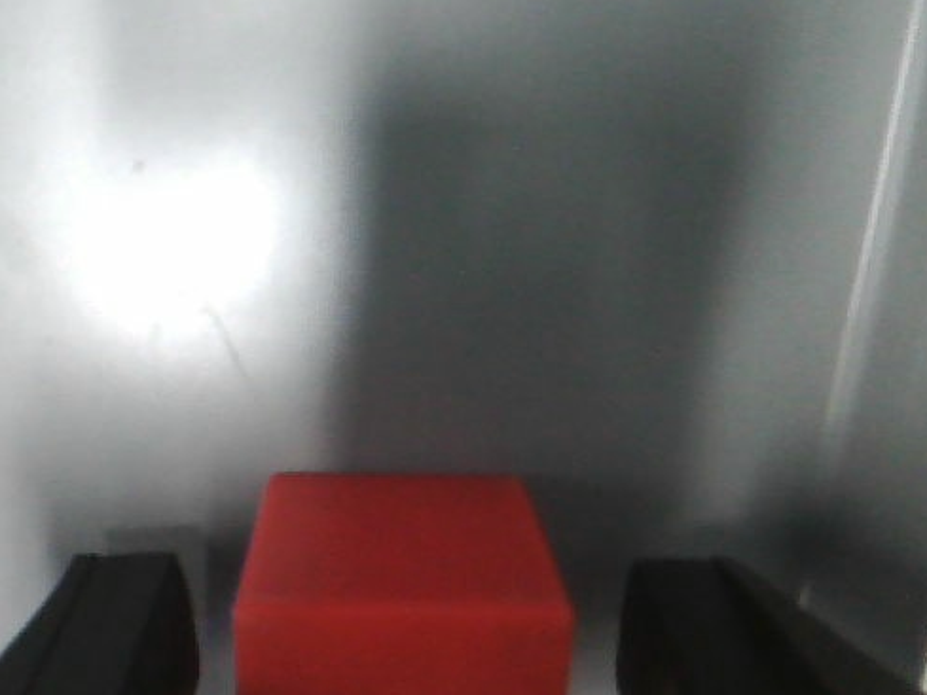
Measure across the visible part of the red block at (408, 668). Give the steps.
True size ≈ 3.5 cm
Edge pixels: (237, 668), (567, 668)
Size in the image = 567 - 237 = 330 px
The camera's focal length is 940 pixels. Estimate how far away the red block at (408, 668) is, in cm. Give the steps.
Depth = focal length * true size / size in the image = 940 * 3.5 / 330 = 10.0 cm
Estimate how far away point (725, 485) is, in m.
0.131
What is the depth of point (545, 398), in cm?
12.8
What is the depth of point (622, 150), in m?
0.118
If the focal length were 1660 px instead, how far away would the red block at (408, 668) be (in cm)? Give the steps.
Depth = focal length * true size / size in the image = 1660 * 3.5 / 330 = 17.6 cm
